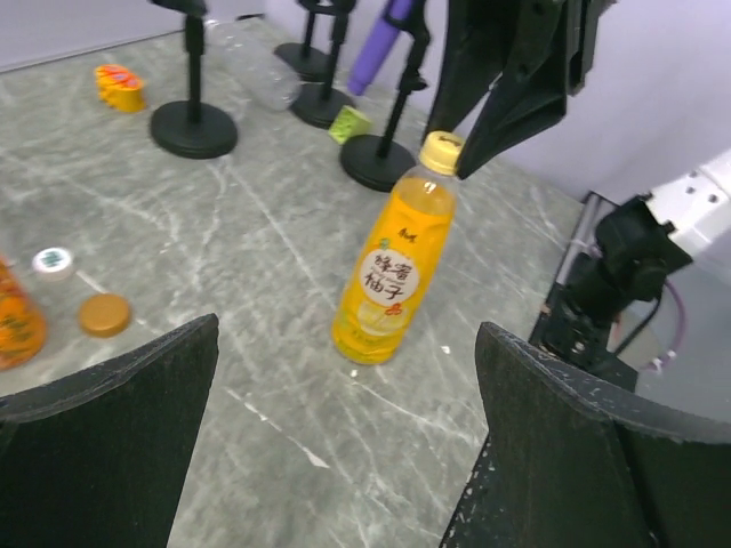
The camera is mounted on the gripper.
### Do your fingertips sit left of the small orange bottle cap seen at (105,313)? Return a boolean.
False

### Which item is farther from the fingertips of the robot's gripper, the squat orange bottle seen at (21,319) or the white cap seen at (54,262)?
The white cap

